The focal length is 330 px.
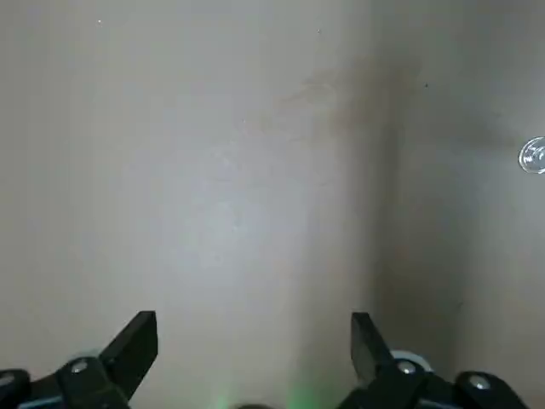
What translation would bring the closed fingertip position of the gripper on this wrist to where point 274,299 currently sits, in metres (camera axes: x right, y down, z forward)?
(0.009, 0.121, 0.471)

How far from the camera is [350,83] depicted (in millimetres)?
530

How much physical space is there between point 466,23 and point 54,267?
83.9 centimetres

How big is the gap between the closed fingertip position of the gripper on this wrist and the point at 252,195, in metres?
0.435

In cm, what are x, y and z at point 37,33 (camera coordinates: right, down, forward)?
(-39.3, -29.1, 54.4)

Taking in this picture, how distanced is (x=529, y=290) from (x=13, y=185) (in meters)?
0.965

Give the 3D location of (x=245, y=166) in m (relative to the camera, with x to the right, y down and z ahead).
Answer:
(-0.049, -0.074, 0.572)

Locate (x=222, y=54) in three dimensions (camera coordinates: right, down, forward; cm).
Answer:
(-8.3, -25.1, 53.2)

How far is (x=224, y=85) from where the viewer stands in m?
0.544

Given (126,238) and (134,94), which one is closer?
(134,94)

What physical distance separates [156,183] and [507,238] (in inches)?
24.67

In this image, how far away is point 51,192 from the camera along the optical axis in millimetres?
608

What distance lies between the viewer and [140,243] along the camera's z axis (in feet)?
2.031

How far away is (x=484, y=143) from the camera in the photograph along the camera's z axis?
538 mm

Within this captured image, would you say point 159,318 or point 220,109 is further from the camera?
point 159,318

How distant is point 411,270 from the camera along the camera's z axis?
59.6 centimetres

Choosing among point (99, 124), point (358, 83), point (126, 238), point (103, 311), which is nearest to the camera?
point (358, 83)

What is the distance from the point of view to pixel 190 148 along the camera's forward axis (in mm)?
571

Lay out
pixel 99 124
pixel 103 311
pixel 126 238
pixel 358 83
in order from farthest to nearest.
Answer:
pixel 103 311 → pixel 126 238 → pixel 99 124 → pixel 358 83

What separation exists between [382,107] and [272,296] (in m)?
0.387

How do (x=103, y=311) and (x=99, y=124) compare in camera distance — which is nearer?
(x=99, y=124)

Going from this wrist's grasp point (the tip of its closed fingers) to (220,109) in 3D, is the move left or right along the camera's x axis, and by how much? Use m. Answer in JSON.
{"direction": "left", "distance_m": 0.082}

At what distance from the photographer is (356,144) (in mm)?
552

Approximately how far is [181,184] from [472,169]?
0.497m

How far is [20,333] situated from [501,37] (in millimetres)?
1039

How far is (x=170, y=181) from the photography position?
1.928 feet

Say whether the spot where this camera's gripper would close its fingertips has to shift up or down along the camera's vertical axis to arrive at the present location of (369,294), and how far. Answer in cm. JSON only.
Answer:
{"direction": "down", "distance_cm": 10.7}
